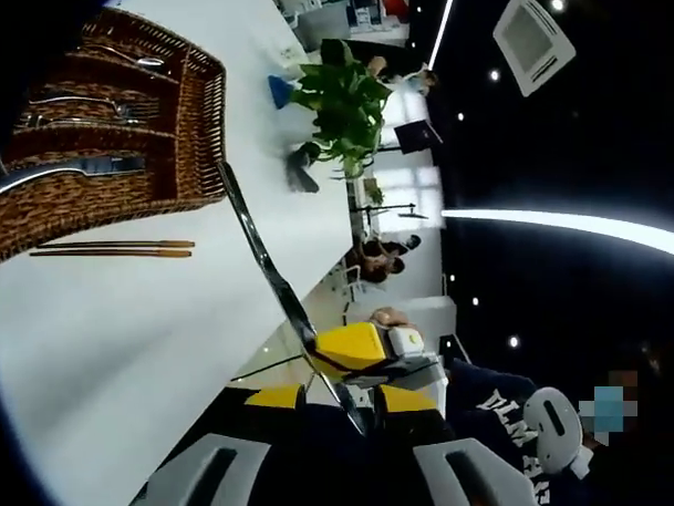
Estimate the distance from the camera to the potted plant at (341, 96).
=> roughly 48.1 centimeters
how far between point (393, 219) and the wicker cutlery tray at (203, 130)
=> roughly 385.5 centimeters
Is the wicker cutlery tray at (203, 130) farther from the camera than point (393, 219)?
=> nope
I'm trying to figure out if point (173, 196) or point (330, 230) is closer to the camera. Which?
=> point (173, 196)
